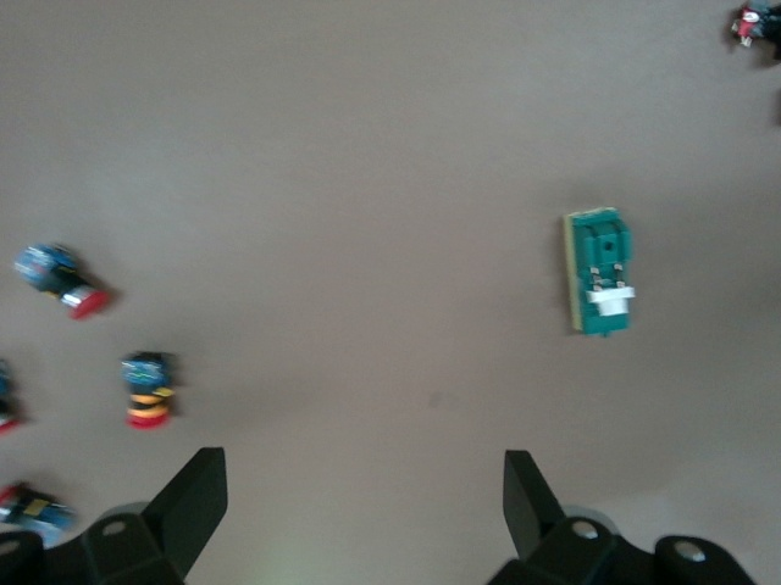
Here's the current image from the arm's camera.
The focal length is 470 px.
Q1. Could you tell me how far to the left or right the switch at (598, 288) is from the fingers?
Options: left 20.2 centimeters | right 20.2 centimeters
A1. right 20.2 centimeters

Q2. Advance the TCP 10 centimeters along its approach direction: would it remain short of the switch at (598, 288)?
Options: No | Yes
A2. Yes

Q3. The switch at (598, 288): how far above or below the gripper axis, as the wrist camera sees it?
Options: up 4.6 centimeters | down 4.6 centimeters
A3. up 4.6 centimeters

